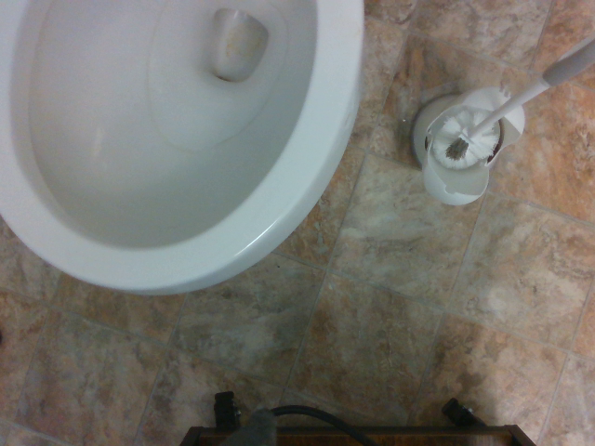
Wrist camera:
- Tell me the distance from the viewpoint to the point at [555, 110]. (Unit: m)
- Approx. 0.874 m.
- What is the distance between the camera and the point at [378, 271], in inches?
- Approx. 34.3 in.
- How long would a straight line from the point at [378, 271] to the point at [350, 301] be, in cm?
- Approx. 6.3 cm.
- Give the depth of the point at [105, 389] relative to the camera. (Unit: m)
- Approx. 0.879 m.
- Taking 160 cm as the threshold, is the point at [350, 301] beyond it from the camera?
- No.
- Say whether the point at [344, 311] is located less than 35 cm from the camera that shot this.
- No.
